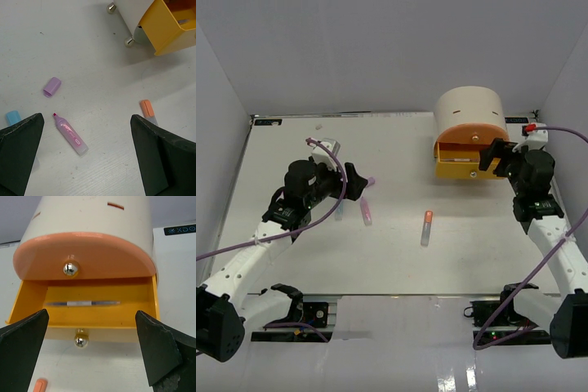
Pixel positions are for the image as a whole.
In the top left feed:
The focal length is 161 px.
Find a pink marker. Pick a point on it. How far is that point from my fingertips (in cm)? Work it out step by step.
Where the fingertips would meet: pixel (86, 117), depth ≈ 14.9 cm
Pink marker: pixel (72, 134), depth ≈ 32.8 cm
Ahead = object depth - fingertip depth = 32.8 - 14.9 = 17.9 cm
Right of the fingertips ≈ -3.5 cm
Down from the fingertips ≈ 5.5 cm
Total distance = √(ahead² + right² + down²) = √(17.9² + (-3.5)² + 5.5²) = 19.1 cm
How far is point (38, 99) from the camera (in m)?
0.345
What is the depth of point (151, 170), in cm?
9.8
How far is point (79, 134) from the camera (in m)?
0.345
